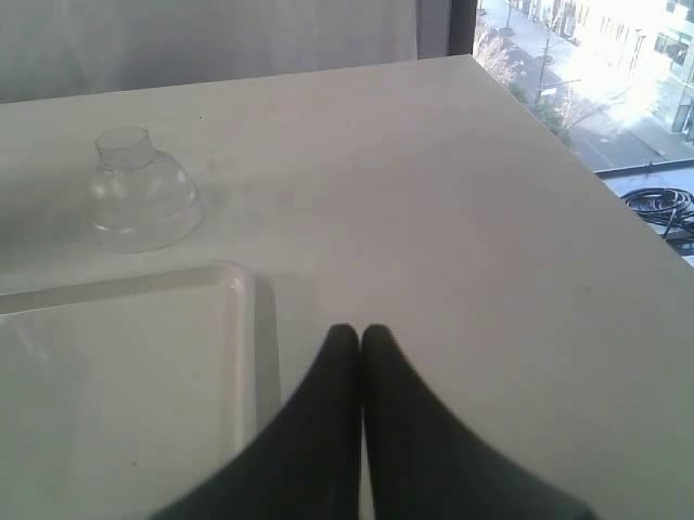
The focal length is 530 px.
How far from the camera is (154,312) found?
383 mm

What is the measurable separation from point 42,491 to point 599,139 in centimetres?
212.7

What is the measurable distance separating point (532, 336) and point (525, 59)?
1.710m

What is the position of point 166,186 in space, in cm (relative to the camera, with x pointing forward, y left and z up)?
(44.5, 14.9, 3.8)

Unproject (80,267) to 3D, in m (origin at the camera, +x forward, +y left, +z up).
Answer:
(0.432, 0.213, -0.027)

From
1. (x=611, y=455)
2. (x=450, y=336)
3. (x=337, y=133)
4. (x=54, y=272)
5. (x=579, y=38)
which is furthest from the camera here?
(x=579, y=38)

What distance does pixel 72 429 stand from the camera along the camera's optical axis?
0.308m

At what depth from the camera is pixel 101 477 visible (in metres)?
0.283

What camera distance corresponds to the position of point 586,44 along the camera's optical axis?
1.841m

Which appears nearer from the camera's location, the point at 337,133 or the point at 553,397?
the point at 553,397

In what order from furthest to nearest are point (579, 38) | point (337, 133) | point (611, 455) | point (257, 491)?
point (579, 38) → point (337, 133) → point (611, 455) → point (257, 491)

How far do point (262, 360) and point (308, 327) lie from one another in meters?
0.039

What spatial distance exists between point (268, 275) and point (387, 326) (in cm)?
10.6

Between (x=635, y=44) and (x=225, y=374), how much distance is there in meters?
2.001

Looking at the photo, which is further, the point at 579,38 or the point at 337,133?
the point at 579,38

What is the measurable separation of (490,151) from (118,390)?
1.352 ft

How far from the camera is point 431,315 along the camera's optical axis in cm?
36.6

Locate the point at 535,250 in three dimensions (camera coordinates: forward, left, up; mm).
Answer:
(417, -147, -14)

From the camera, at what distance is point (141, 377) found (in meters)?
0.336

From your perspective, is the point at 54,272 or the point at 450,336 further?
the point at 54,272

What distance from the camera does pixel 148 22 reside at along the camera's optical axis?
759 millimetres

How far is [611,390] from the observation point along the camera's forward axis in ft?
1.015

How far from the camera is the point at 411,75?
0.764 meters
